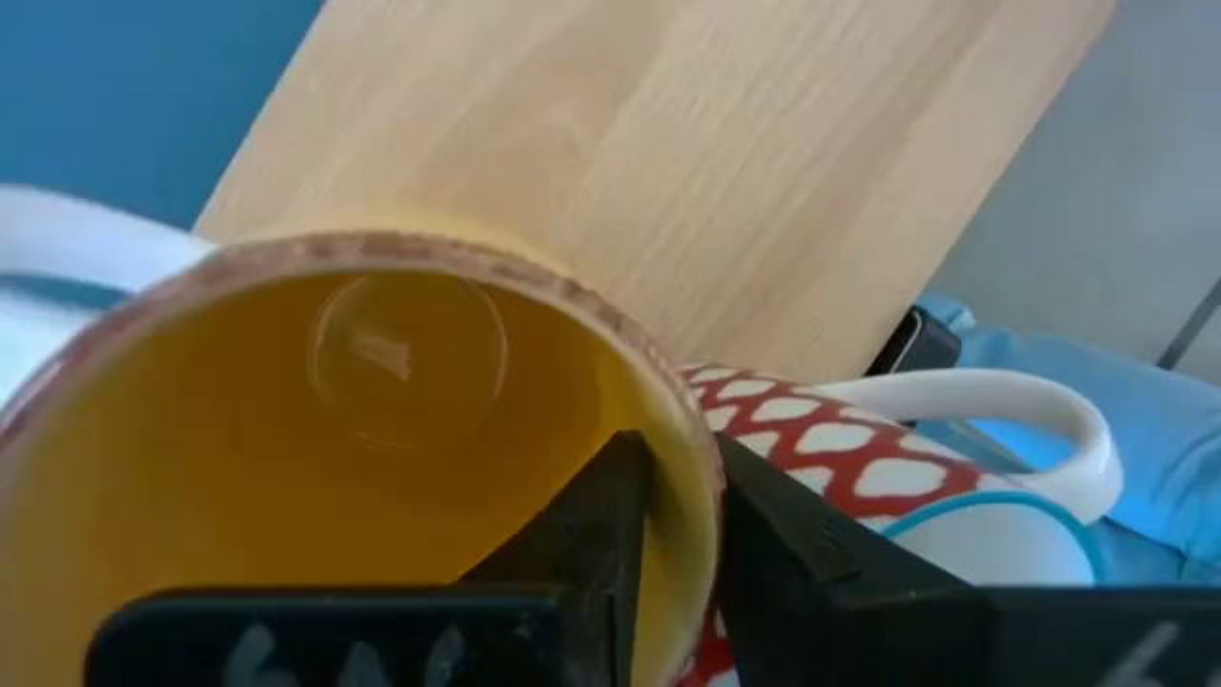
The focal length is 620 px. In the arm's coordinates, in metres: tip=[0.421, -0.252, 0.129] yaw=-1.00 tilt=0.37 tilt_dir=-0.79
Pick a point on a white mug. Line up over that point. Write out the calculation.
White mug: at (993, 535)
Where the gripper would land: (558, 348)
Offset right in the image: about 0.041 m
Offset up in the image: about -0.007 m
Image right, in the arm's axes = (cos(yaw), sin(yaw)) = (cos(-1.00), sin(-1.00)) = (0.540, -0.841)
Image up, in the arm's axes = (-sin(yaw), cos(yaw)) = (0.841, 0.540)
Move = offset right * image right + offset up * image up = 0.041 * (0.540, -0.841) + (-0.007) * (0.841, 0.540) = (0.016, -0.038) m
Goal = tip + move = (0.421, -0.252) + (0.016, -0.038) = (0.437, -0.290) m
Distance to move = sqrt(0.016^2 + (-0.038)^2) = 0.041 m
Lined up before moving (within 0.02 m)? 0.041 >= 0.02, so no
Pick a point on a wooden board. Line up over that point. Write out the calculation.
Wooden board: at (649, 172)
Where the gripper would land: (558, 348)
Offset right in the image: about 0.026 m
Offset up in the image: about 0.048 m
Image right, in the arm's axes = (cos(yaw), sin(yaw)) = (cos(-1.00), sin(-1.00)) = (0.540, -0.841)
Image up, in the arm's axes = (-sin(yaw), cos(yaw)) = (0.841, 0.540)
Move = offset right * image right + offset up * image up = 0.026 * (0.540, -0.841) + 0.048 * (0.841, 0.540) = (0.054, 0.004) m
Goal = tip + move = (0.421, -0.252) + (0.054, 0.004) = (0.475, -0.248) m
Distance to move = sqrt(0.054^2 + 0.004^2) = 0.054 m
Lined up before moving (within 0.02 m)? 0.054 >= 0.02, so no
